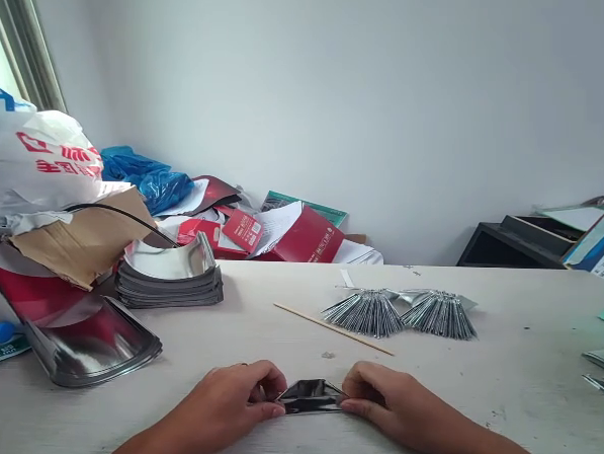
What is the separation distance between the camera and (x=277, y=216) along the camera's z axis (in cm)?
116.2

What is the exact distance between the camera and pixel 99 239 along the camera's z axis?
424mm

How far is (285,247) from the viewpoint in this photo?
99.8 cm

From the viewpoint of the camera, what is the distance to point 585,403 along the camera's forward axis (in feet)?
1.209

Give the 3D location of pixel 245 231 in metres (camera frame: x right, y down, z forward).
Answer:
(-0.175, 0.019, 0.968)

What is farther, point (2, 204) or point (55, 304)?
point (55, 304)

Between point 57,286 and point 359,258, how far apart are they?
934 mm

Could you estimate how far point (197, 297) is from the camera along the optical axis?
45.9 centimetres

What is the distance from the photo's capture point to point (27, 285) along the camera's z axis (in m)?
0.350

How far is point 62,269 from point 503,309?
64.3 cm

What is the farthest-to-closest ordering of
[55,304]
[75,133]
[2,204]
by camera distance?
[75,133], [55,304], [2,204]

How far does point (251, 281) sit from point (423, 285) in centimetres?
30.8

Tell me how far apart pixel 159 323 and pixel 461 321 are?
1.409 feet

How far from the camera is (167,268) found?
420 mm

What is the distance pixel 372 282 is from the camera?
0.585m

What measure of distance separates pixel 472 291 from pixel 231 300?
420 mm

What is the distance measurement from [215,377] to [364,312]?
25.0 cm

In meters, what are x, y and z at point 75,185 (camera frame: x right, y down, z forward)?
(-0.308, -0.076, 0.412)

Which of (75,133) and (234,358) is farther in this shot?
(75,133)

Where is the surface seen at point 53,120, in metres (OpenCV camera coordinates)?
(-0.358, -0.203, 0.447)

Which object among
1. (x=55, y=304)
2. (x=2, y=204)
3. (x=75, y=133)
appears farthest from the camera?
(x=75, y=133)

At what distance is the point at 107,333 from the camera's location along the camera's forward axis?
1.164 feet
